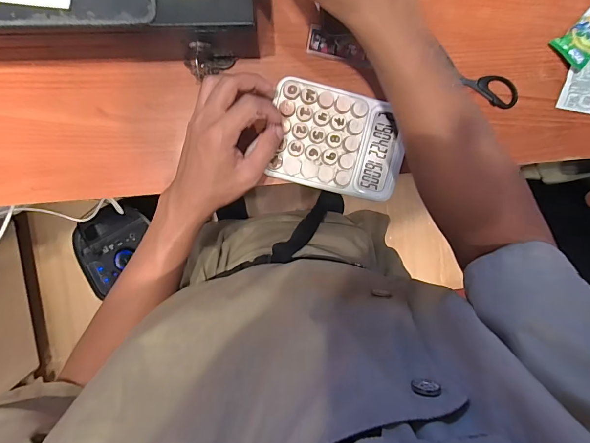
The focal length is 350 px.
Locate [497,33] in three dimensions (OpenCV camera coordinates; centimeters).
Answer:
(23.9, -22.3, 39.5)

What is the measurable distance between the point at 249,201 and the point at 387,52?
3.706 ft

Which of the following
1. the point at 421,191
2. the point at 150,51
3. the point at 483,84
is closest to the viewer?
the point at 421,191

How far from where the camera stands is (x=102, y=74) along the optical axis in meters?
0.374

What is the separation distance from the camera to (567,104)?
1.350 feet

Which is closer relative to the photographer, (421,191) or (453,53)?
(421,191)

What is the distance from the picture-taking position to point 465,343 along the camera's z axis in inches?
9.22

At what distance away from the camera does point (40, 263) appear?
4.223 feet

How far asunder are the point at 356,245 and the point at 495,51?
284 millimetres

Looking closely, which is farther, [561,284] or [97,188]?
[97,188]

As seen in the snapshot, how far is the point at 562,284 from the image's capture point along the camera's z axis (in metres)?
0.242

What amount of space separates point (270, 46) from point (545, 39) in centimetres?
33.4

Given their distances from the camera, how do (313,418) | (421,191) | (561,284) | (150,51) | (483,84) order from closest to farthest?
(313,418) → (561,284) → (421,191) → (150,51) → (483,84)

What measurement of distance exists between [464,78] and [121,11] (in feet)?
1.194

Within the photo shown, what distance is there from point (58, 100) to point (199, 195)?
19.6 cm

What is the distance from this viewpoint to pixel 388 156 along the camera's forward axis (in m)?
0.385

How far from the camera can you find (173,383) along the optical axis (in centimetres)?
24.1

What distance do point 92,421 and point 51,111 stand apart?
31.9 centimetres

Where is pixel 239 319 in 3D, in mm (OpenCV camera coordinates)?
(-44, 77, 281)

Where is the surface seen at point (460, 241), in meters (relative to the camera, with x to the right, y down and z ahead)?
(0.149, 0.017, 0.308)

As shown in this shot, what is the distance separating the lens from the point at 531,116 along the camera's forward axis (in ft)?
1.354

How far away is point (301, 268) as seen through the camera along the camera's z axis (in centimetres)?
32.0

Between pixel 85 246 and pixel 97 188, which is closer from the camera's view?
pixel 97 188
